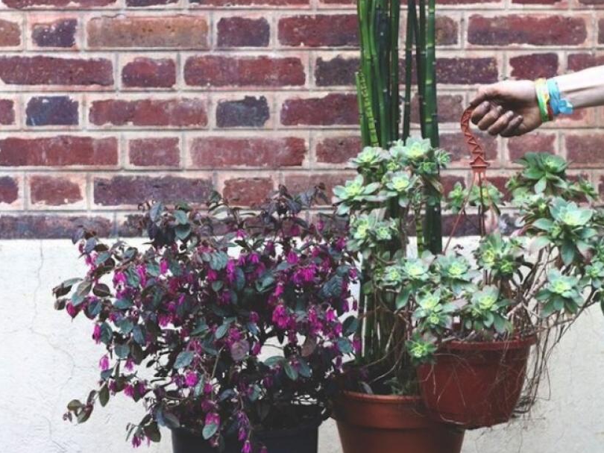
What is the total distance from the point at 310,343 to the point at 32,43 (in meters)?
1.23

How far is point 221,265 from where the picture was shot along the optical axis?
7.37 ft

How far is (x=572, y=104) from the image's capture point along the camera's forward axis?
90.0 inches

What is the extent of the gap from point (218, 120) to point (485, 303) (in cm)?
108

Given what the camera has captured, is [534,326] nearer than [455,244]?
Yes

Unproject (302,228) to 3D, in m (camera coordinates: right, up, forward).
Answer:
(0.00, -0.01, 2.49)

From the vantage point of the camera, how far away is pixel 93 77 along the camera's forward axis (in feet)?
9.66

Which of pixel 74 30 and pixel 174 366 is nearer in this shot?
pixel 174 366

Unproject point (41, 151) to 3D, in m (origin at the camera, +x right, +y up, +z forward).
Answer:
(-0.70, 0.20, 2.95)

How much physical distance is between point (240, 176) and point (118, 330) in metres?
0.70

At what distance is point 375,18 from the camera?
2559 millimetres

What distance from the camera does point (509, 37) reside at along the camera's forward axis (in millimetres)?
2935

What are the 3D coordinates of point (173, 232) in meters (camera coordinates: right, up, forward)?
(-0.27, -0.01, 2.30)

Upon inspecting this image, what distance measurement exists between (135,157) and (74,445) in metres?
0.80

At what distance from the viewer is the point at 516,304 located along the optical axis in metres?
2.26

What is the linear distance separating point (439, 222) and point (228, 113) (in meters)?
0.69

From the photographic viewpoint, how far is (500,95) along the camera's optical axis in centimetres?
229

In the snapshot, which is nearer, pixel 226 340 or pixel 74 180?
pixel 226 340

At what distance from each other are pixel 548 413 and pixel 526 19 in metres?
1.07

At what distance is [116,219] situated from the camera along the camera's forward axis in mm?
2950

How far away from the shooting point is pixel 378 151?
2.31 m
